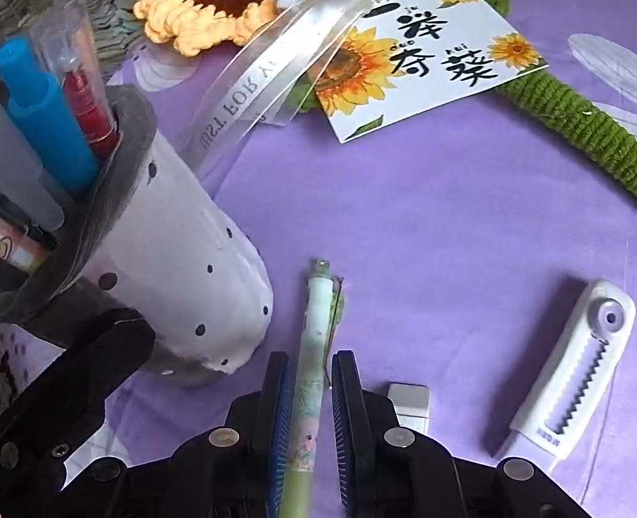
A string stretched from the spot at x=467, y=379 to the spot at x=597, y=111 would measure 5.1 in.
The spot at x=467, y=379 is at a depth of 5.0 in.
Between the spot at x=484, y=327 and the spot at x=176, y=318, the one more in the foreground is the spot at x=176, y=318.
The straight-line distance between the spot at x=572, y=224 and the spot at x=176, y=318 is 6.1 in.
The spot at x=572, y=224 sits 5.5 in from the camera.
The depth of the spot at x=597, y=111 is 5.2 in.
